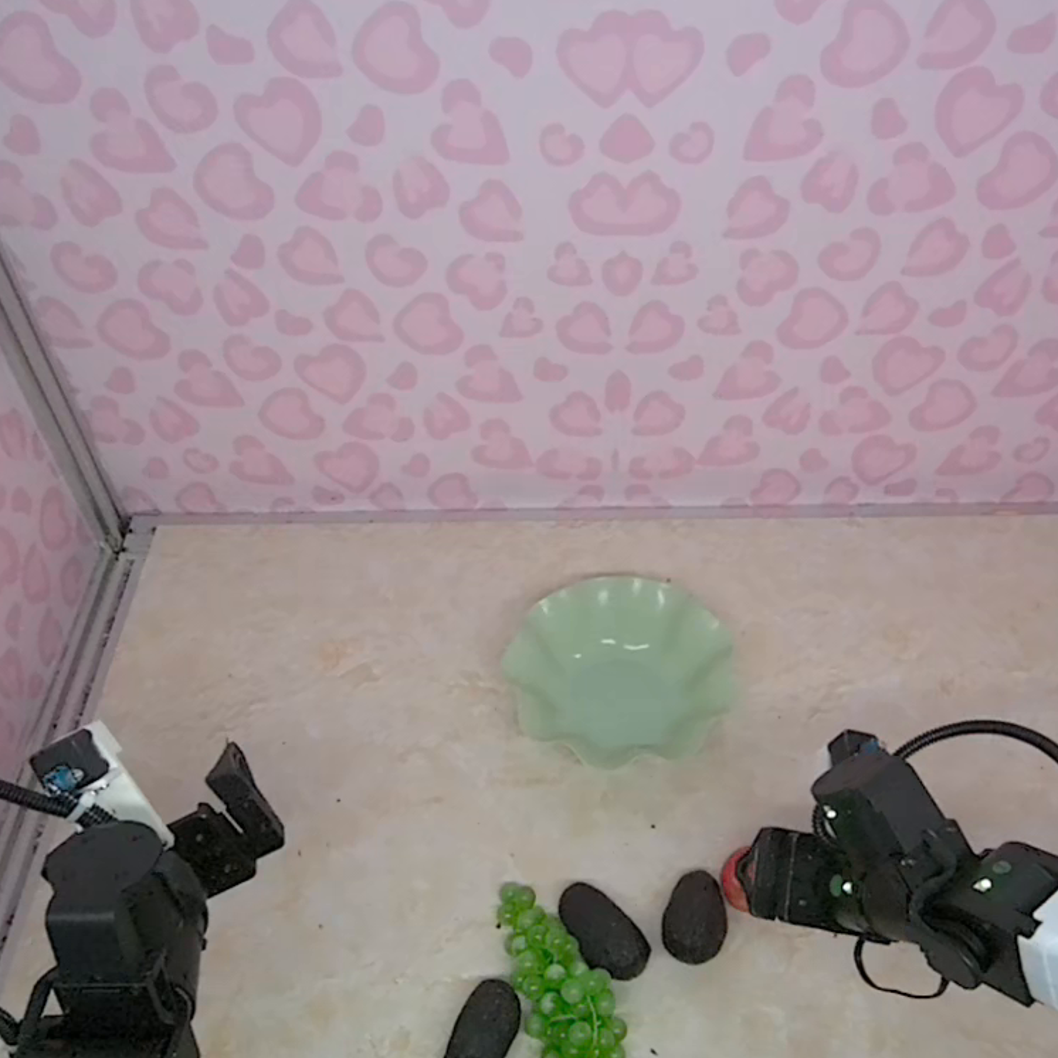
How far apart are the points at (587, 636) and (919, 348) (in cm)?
45.6
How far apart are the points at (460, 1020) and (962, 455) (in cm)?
82.3
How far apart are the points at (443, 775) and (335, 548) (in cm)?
33.6
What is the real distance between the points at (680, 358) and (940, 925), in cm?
66.7
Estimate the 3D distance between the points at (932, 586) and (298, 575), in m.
0.708
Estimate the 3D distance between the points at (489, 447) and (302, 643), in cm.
30.2
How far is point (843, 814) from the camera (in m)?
0.677
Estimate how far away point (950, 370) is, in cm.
112.3
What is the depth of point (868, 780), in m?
0.661
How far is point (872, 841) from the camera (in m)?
0.674
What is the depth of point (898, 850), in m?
0.662
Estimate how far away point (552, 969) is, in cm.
84.7
